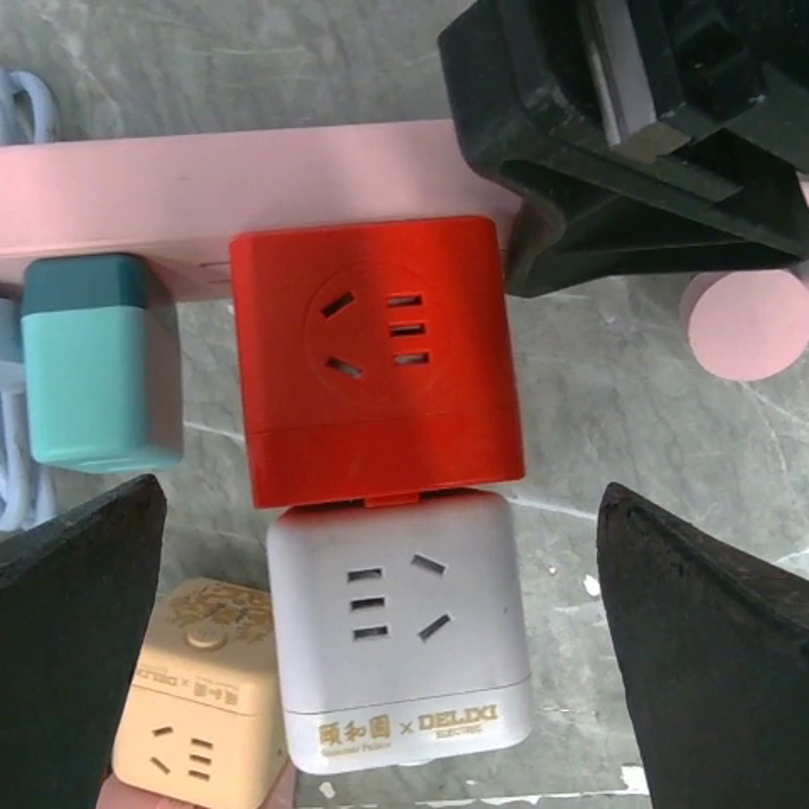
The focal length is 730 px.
<question>Would light from a torch held at the red cube plug at pixel (x=380, y=363) have to travel right or left across the picture to reach the teal plug at pixel (x=98, y=363)?</question>
<answer>left</answer>
<question>If the teal plug at pixel (x=98, y=363) slides right in the image, does the sideways gap between it and the white cube at pixel (x=398, y=639) get smaller?</question>
<answer>yes</answer>
<question>If y coordinates were measured upward from the bottom edge of the photo, which of the teal plug at pixel (x=98, y=363) or the white cube at pixel (x=398, y=639) would have the larger y?</question>
<answer>the teal plug</answer>
<question>If a loop walks image rows from top to bottom, which of the red cube plug at pixel (x=380, y=363) or the white cube at pixel (x=398, y=639) does it hit first?</question>
<answer>the red cube plug</answer>
